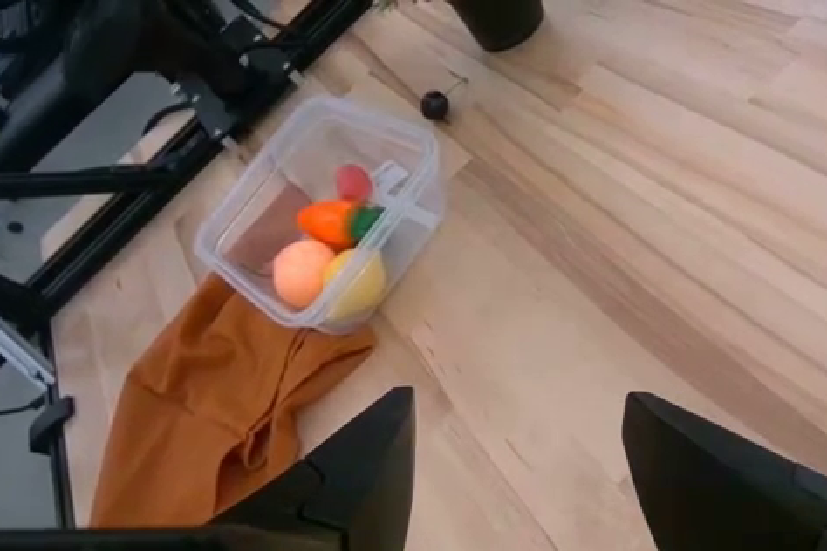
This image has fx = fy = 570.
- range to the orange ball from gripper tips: 34.9 cm.
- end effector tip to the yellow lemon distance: 31.1 cm.
